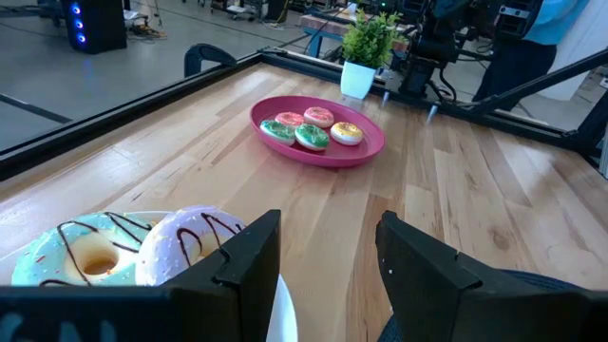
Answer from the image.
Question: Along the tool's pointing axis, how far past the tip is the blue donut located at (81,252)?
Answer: 0.040 meters

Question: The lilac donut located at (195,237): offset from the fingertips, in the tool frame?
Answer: Left by 0.063 meters; down by 0.022 meters; forward by 0.029 meters

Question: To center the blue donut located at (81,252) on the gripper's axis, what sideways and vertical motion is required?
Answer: Left by 0.129 meters; down by 0.038 meters

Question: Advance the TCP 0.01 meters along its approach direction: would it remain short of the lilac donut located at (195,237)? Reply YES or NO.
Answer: YES

